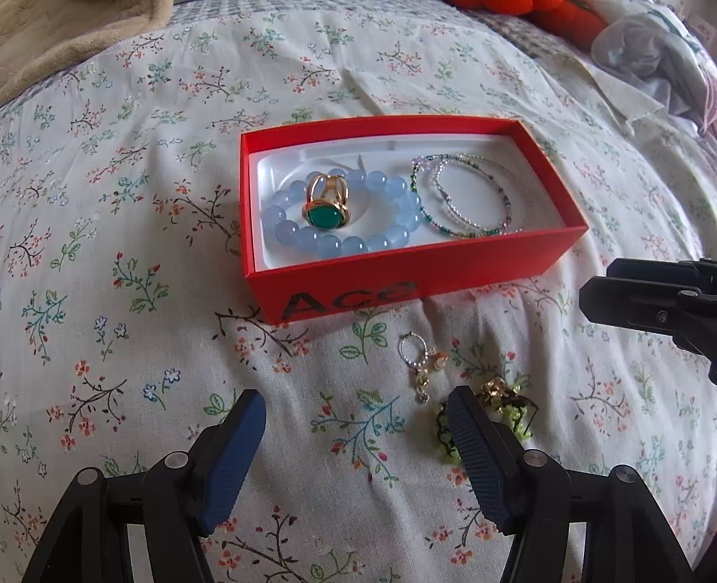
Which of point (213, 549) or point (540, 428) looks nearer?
point (213, 549)

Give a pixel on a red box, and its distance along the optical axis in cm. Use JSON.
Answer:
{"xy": [403, 273], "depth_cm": 15.1}

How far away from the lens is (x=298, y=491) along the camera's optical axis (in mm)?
134

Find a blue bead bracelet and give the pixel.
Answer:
[287,233]

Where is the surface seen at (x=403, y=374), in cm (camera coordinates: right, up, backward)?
(2.3, -3.8, -16.8)

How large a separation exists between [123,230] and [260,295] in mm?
129

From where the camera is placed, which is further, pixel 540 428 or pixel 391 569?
pixel 540 428

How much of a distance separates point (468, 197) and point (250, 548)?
0.710 ft

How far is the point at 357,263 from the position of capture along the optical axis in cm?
13.3

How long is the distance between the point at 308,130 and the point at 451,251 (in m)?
0.104

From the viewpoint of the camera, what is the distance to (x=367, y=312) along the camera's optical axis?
179 mm

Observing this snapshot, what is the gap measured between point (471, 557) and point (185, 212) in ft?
0.856

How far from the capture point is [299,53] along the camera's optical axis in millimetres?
283

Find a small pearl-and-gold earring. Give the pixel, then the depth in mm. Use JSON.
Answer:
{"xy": [421, 363], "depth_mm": 173}

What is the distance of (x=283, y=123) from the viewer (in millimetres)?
243

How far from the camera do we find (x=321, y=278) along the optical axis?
0.451ft

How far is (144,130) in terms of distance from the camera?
0.755 ft

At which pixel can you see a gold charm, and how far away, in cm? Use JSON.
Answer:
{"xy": [493, 403], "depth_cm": 15.7}

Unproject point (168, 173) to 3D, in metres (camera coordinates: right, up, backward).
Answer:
(-0.140, 0.094, -0.200)

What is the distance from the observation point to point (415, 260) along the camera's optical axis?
14.1cm

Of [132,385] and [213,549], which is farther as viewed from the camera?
[132,385]

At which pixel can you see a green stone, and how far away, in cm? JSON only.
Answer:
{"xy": [324, 208], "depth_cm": 14.7}
